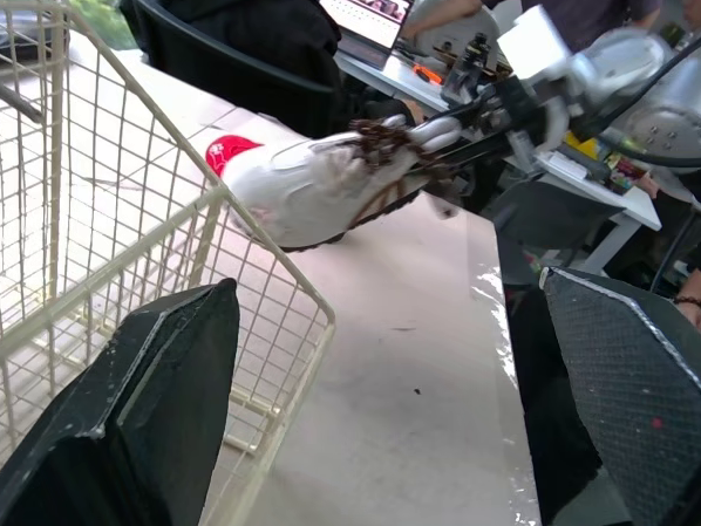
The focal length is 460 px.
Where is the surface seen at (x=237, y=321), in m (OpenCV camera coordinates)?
(-0.024, 0.013, 0.099)

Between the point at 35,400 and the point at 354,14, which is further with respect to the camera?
the point at 354,14

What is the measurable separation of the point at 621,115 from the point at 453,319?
0.720ft

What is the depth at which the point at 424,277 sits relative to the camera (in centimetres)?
48.4

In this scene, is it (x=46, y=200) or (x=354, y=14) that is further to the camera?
(x=354, y=14)

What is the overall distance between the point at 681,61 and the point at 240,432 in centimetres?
35.0

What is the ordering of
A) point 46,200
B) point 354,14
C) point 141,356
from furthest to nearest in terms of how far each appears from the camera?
1. point 354,14
2. point 46,200
3. point 141,356

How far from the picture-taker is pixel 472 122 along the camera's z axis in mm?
315

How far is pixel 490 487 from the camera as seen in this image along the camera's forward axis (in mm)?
306

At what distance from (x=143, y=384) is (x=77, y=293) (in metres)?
0.080

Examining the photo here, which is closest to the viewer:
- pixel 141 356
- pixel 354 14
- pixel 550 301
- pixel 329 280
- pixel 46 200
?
pixel 141 356

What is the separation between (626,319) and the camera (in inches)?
2.86

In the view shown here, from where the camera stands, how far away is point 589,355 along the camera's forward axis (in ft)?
0.274

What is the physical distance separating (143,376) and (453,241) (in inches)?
21.01

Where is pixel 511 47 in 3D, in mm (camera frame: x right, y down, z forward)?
(104, -139, 298)

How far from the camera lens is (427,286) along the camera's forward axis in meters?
0.472

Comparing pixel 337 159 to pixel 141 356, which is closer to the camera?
pixel 141 356

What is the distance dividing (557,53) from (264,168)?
196 millimetres

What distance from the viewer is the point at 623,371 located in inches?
2.88

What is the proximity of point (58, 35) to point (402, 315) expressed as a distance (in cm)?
32.3

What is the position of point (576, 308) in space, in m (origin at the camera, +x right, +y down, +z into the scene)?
(0.043, 0.009, 0.088)

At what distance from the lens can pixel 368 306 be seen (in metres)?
0.409

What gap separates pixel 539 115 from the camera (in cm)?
30.1
